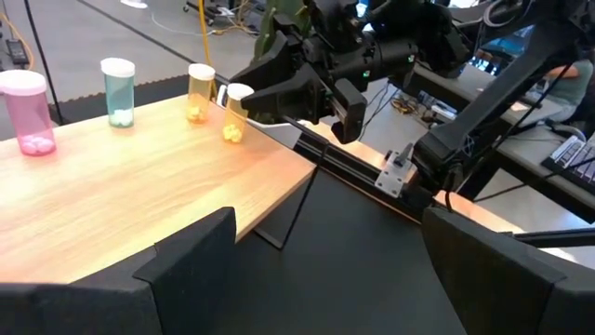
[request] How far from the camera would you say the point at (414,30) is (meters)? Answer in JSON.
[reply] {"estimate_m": 0.325}
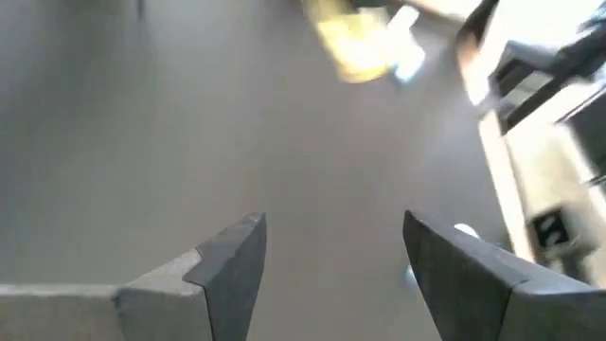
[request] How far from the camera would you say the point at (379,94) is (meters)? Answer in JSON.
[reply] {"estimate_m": 0.422}
